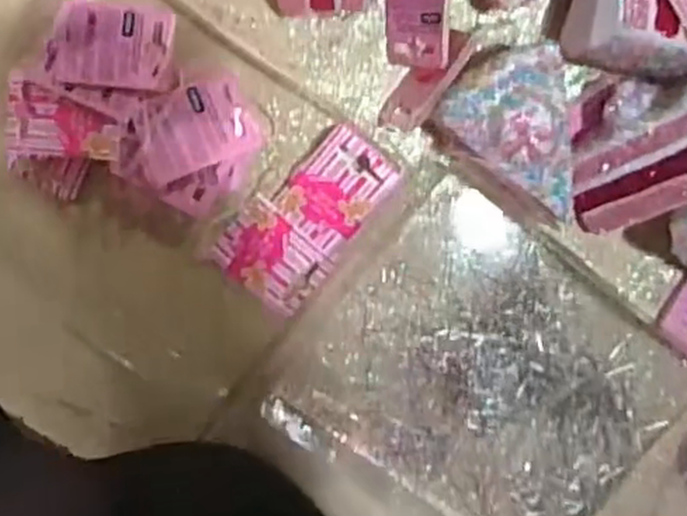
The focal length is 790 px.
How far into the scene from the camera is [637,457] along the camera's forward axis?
47.1 centimetres

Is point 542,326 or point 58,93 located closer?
point 58,93

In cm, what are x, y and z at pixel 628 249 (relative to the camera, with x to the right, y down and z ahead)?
(15.8, -0.5, 44.6)

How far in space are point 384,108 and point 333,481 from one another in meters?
0.21

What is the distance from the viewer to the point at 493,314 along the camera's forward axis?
44.9 cm

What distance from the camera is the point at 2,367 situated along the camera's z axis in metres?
0.44

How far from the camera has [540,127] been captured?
14.37 inches

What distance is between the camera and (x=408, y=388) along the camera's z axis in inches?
17.92

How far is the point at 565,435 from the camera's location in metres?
0.47

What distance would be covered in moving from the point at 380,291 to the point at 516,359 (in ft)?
0.29

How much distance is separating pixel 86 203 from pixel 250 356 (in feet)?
0.42

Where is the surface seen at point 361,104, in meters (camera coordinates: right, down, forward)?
(0.010, -0.084, 0.429)

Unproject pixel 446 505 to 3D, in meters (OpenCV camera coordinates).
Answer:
(0.059, 0.144, 0.471)

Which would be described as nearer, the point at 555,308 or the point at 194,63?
the point at 194,63

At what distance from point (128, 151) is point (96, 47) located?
0.183 ft

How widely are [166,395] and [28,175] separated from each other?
0.15 m

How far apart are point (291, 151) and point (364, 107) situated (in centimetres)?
4.7

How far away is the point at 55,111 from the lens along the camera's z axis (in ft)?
1.32

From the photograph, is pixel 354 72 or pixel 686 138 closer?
pixel 686 138

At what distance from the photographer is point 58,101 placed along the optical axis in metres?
0.40

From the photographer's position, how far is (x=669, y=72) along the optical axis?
0.38 m
